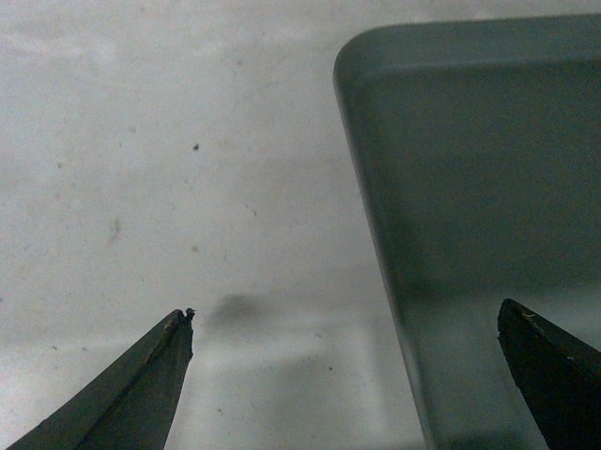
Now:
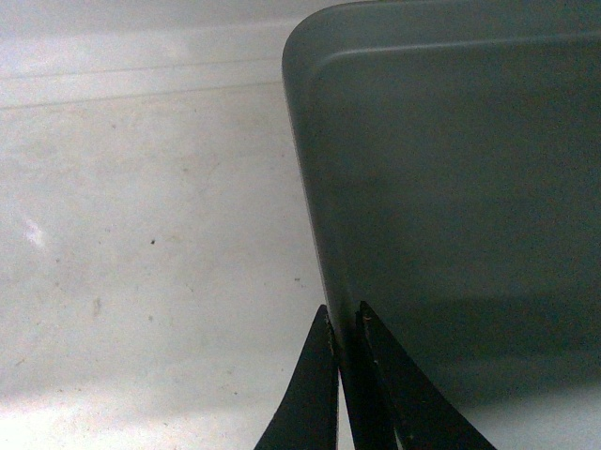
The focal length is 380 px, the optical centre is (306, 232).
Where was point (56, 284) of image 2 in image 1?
[56, 196]
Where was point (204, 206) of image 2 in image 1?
[267, 107]
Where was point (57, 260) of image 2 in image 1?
[59, 164]
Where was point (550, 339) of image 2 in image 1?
out of view
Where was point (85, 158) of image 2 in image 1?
[103, 44]
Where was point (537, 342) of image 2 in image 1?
out of view
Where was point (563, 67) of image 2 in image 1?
out of view
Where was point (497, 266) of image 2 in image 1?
out of view
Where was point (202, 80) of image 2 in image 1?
out of view
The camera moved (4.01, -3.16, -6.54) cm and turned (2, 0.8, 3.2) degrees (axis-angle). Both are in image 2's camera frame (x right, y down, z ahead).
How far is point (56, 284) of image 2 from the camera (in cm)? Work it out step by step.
Match in image 1: (56, 196)
Lens distortion: small
Without the rotation = (56, 196) rotated by (-2, -0.8, -3.2) degrees = (48, 223)
Shift in y = 223 - 284 = -61 px
Pixels from centre = 223 - 232 = -9 px
Depth = (focal length * move down - pixels from centre * move ahead) / shift = (380 * (-3.16) - (-9) * (-6.54)) / (-61) = (-1200.8 - 58.86) / (-61) = -1259.66 / (-61) = 20.7 cm
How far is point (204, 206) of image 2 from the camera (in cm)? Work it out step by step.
Match in image 1: (267, 107)
Lens distortion: small
Without the rotation = (267, 107) rotated by (-2, -0.8, -3.2) degrees = (256, 124)
Shift in y = 124 - 206 = -82 px
Pixels from centre = 124 - 232 = -108 px
Depth = (focal length * move down - pixels from centre * move ahead) / shift = (380 * (-3.16) - (-108) * (-6.54)) / (-82) = (-1200.8 - 706.32) / (-82) = -1907.12 / (-82) = 23.3 cm
